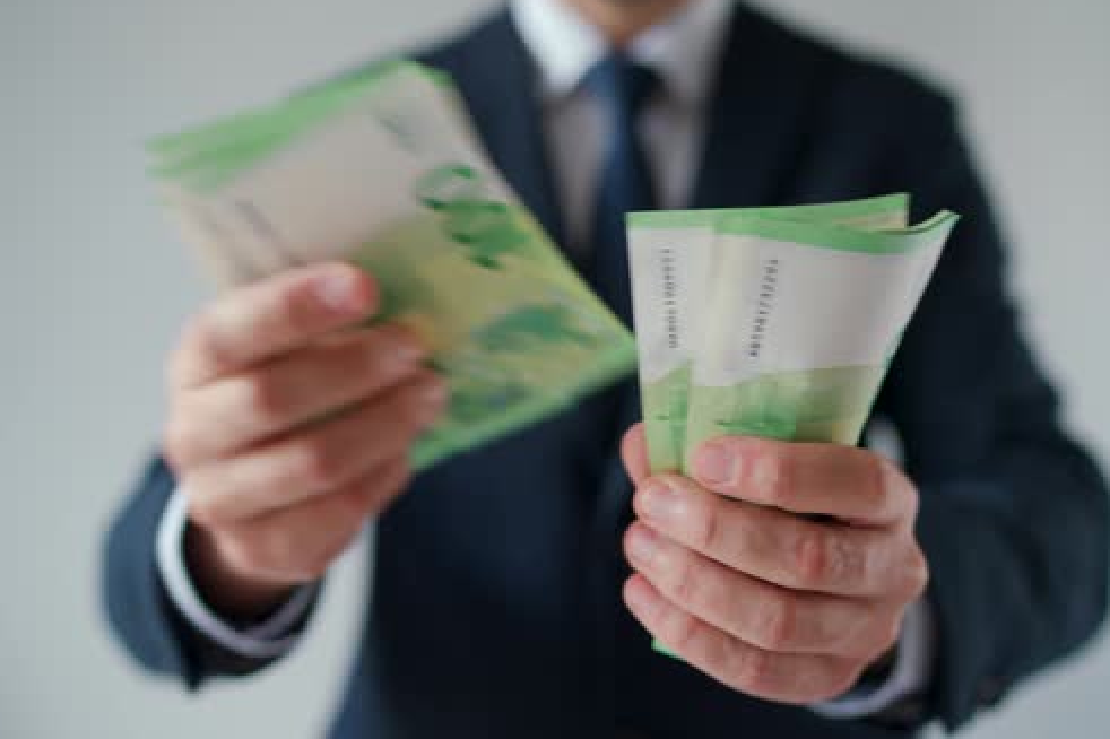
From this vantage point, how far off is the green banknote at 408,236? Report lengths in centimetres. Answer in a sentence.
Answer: The depth of the green banknote at 408,236 is 28.2 cm.
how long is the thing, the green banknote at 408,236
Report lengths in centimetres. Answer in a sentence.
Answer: The maximum extent of the green banknote at 408,236 is roughly 14.5 cm.
